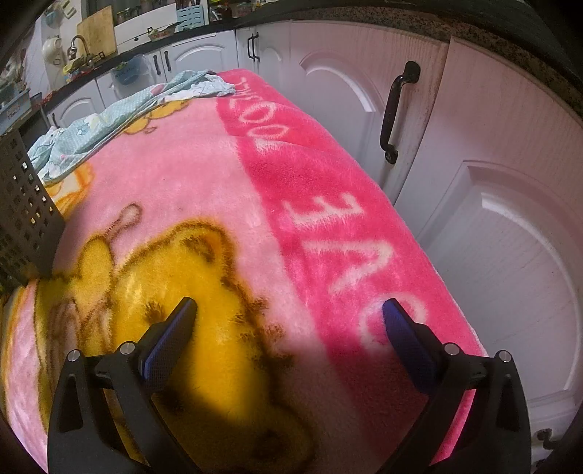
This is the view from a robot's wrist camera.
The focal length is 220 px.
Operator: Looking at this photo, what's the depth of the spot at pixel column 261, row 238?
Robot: 12.7cm
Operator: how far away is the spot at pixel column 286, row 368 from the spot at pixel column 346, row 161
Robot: 14.9cm
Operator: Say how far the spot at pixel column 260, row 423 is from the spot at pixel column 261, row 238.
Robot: 9.7cm
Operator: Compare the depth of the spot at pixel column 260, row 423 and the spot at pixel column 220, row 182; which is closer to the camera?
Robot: The spot at pixel column 260, row 423
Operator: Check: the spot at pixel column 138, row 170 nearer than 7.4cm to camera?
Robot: No
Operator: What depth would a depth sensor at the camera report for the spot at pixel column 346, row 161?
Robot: 16.5cm
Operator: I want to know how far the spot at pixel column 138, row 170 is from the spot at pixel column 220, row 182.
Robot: 10.0cm
